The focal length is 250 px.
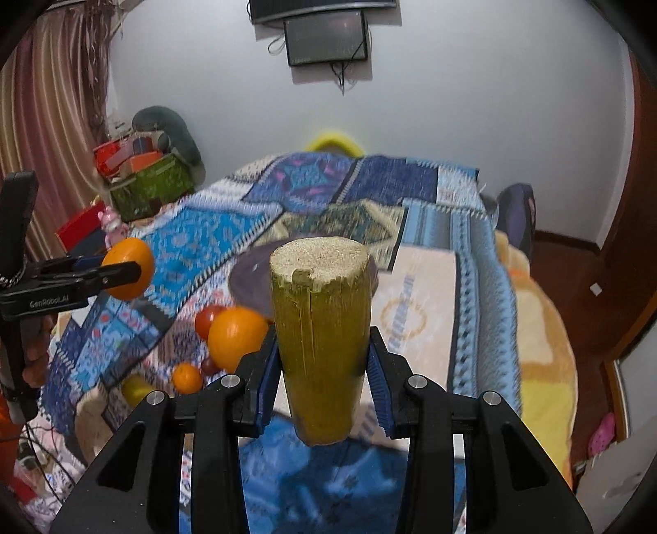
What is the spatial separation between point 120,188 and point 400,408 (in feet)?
5.828

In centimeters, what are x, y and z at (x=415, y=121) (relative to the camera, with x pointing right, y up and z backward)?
(48.0, 76.5, -106.2)

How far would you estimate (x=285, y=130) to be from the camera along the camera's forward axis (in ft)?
4.094

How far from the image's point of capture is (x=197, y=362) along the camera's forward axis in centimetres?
25.2

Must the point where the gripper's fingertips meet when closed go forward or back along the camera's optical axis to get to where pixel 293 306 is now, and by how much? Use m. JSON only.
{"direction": "back", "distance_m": 0.044}

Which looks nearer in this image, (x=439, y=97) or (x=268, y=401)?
(x=268, y=401)

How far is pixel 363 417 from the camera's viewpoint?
198 millimetres

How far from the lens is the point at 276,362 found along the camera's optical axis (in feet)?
0.322

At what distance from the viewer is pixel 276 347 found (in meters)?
0.102

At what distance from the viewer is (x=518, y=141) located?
3.032 ft

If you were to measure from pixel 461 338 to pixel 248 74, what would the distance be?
1.515 metres

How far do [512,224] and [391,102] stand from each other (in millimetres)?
867

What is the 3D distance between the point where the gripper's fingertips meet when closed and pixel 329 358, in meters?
0.038

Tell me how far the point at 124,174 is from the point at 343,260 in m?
1.652

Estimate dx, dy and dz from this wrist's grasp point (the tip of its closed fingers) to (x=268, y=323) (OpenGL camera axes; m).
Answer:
(-0.054, -0.015, -0.118)

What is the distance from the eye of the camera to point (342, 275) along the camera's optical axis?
83 mm

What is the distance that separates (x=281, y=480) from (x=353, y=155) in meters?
1.370

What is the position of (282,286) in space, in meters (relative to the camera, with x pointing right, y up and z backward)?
(-0.013, -0.005, -0.085)

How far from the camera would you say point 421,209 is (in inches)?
17.57

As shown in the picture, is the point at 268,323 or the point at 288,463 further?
the point at 268,323

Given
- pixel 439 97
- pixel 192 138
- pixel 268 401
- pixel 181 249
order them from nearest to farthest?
pixel 268 401, pixel 181 249, pixel 439 97, pixel 192 138

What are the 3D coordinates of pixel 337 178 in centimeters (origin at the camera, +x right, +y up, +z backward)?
(3.9, 22.2, -57.4)

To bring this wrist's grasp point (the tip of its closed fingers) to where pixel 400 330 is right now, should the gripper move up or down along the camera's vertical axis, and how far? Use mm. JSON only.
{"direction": "down", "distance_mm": 27}

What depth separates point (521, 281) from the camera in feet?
0.919

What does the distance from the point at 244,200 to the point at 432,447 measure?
0.558m

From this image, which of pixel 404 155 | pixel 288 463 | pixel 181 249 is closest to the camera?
pixel 288 463

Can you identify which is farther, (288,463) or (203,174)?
(203,174)
